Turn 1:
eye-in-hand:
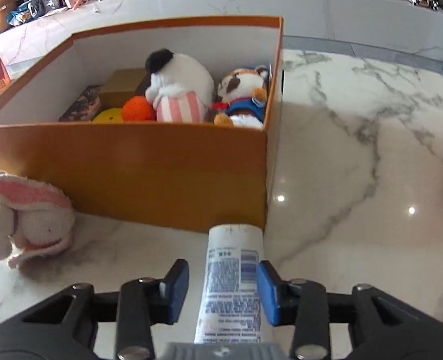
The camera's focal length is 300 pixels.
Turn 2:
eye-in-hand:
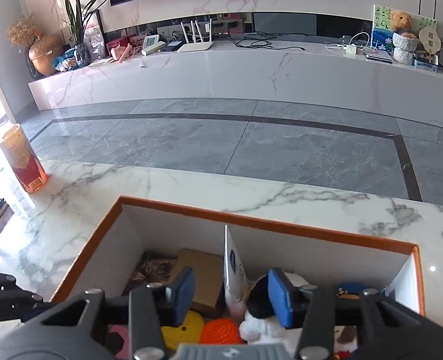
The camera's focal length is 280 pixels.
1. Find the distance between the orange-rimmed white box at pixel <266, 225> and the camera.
About 23.3 cm.
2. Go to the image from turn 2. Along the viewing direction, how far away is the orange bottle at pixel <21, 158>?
About 46.8 cm.
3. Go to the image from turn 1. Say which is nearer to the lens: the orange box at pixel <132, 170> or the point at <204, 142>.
The point at <204, 142>.
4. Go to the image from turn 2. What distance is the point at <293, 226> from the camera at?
About 22.3 cm.
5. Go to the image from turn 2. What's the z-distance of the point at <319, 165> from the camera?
About 107.8 cm.
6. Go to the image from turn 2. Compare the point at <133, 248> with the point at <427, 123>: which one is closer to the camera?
The point at <133, 248>.
